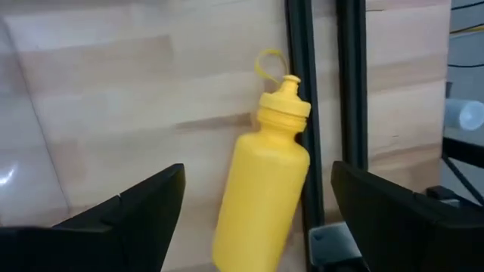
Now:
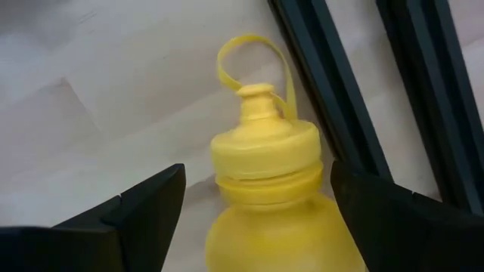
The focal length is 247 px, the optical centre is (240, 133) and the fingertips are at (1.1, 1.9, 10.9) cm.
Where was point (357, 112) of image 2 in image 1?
[313, 104]
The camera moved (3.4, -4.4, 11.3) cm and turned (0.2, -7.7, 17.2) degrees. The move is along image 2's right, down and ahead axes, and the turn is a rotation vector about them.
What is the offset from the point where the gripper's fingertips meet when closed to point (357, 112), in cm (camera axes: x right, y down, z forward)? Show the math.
Same point in image 1: (313, 104)
Lens distortion: small
Without the rotation = (313, 104) rotated by (-0.2, 7.7, -17.2) degrees = (338, 77)
Parallax in y = 77 - 112 = -35 px
Pixels from centre = 77 - 133 = -56 px
Depth = (focal length * move down - pixels from centre * move ahead) / parallax = (247 * (-4.4) - (-56) * 11.3) / (-35) = (-1086.8 - (-632.8)) / (-35) = -454 / (-35) = 13.0 cm
Right of the camera = (x - centre x) * depth / focal length = (357 - 240) * 13.0 / 247 = 6.2 cm
Down from the camera = (y - centre y) * depth / focal length = (112 - 133) * 13.0 / 247 = -1.1 cm
Offset = (right, down, depth) - fingertips = (6.2, -1.1, 13.0) - (1.1, 1.9, 10.9) = (5.1, -3.0, 2.1) cm
Is that point where the fingertips would close? no
